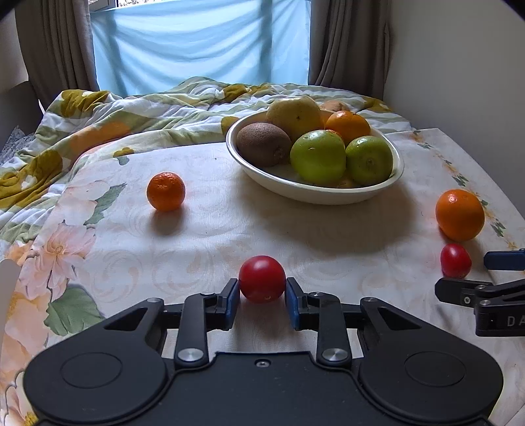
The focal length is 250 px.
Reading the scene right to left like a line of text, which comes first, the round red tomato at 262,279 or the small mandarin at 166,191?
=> The round red tomato
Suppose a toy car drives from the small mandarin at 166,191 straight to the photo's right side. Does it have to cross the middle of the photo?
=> Yes
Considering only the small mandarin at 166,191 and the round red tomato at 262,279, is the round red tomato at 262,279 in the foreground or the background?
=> The foreground
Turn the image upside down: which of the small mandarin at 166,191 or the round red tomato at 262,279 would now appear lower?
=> The small mandarin
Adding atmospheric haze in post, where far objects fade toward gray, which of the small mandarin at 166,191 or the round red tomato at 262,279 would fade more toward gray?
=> The small mandarin
